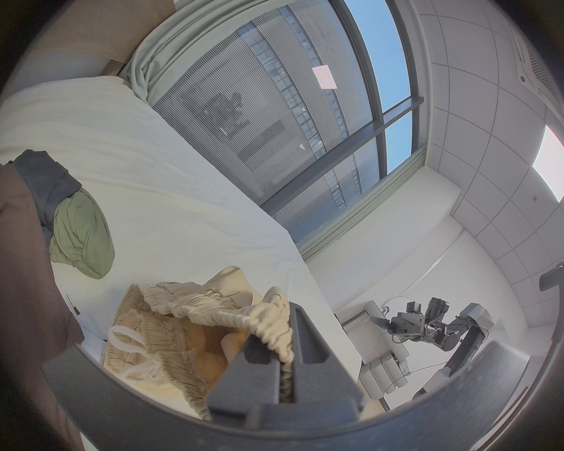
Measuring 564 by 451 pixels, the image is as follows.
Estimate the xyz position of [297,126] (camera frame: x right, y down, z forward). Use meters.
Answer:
(0.130, -0.847, 1.148)

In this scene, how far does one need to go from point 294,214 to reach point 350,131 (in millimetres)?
1093

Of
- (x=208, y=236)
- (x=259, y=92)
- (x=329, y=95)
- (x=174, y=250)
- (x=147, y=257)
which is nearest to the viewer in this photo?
(x=147, y=257)

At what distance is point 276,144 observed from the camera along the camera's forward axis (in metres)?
1.203

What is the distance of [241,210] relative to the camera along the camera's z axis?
0.870 meters

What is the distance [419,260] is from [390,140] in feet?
5.854

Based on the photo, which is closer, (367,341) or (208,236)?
(208,236)

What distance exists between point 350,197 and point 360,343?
7.062 feet

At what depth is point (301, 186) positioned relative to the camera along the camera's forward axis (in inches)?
56.76

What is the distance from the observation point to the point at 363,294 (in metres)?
1.967

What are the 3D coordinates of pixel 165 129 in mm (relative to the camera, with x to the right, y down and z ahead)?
(-606, -507, 587)

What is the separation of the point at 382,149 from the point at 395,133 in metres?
0.348

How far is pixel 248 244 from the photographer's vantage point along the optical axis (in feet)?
2.134

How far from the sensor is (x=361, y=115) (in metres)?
1.263

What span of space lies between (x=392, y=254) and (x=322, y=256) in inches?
40.71

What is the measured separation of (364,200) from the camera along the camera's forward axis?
1806mm

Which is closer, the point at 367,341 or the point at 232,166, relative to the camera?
the point at 232,166

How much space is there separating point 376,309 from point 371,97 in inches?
95.24

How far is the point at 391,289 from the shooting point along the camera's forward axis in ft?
6.084

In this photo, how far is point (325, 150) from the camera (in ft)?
4.664

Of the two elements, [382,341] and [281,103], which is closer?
[281,103]

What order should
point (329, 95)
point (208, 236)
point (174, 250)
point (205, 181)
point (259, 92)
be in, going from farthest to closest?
point (329, 95) → point (259, 92) → point (205, 181) → point (208, 236) → point (174, 250)

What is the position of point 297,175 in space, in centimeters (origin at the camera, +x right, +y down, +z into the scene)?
(15.9, -52.2, 150.4)
